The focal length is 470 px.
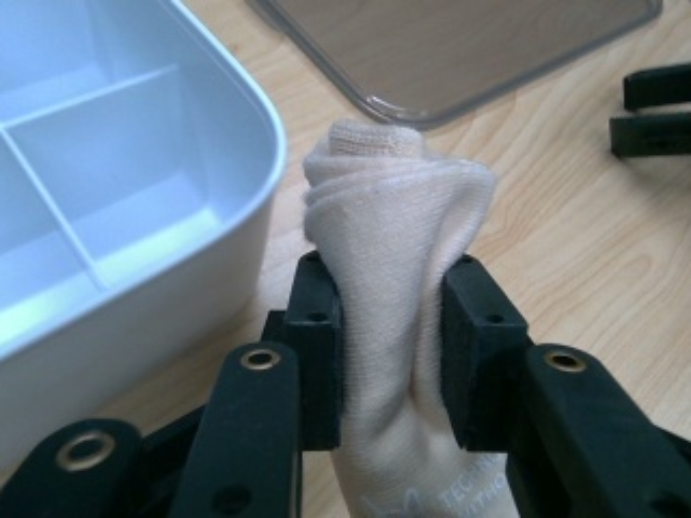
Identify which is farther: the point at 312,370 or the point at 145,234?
the point at 145,234

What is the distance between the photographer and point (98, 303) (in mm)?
96

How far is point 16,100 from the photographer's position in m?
0.207

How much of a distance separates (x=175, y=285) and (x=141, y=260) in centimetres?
7.8

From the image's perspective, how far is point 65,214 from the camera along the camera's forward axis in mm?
179

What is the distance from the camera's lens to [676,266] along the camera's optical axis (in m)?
0.242

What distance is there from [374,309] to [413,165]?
0.089ft

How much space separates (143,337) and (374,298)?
0.077m

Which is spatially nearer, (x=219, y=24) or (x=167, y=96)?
(x=167, y=96)

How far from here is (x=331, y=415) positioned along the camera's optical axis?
3.14 inches

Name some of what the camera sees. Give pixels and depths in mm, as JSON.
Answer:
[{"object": "cream knit sock", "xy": [394, 227], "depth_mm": 85}]

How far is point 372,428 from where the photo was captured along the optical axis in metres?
0.087

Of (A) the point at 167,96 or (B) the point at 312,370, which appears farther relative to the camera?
(A) the point at 167,96

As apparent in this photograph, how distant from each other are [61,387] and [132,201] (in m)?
0.096

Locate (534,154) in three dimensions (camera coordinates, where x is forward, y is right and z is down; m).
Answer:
(0.263, 0.106, -0.059)

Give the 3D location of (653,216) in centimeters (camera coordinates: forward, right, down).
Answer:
(25.8, 16.9, -2.3)

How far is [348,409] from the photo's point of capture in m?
0.088

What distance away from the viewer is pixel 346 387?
0.290 ft
